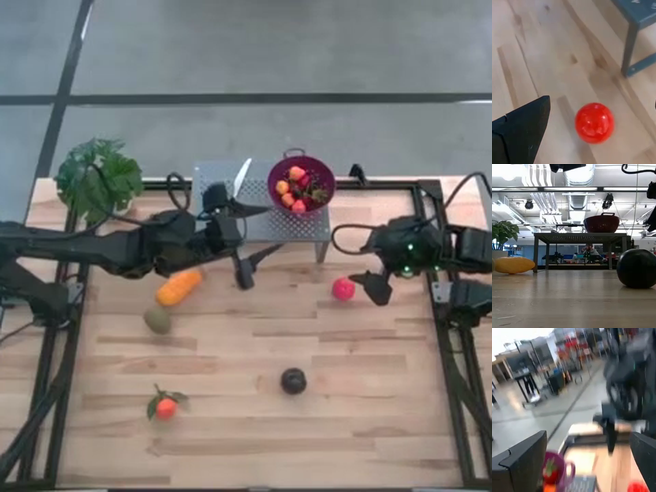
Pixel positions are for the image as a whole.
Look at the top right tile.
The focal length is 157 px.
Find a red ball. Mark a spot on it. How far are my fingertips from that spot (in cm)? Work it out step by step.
Where the fingertips would meet: pixel (607, 103), depth ≈ 10.9 cm
Red ball: pixel (594, 122), depth ≈ 19.8 cm
Ahead = object depth − fingertip depth = 19.8 − 10.9 = 8.9 cm
Right of the fingertips ≈ -0.7 cm
Down from the fingertips ≈ 3.9 cm
Distance = √(ahead² + right² + down²) = √(8.9² + (-0.7)² + 3.9²) = 9.7 cm
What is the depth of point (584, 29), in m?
0.30
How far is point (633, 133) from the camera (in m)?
0.23
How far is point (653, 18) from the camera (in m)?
0.14
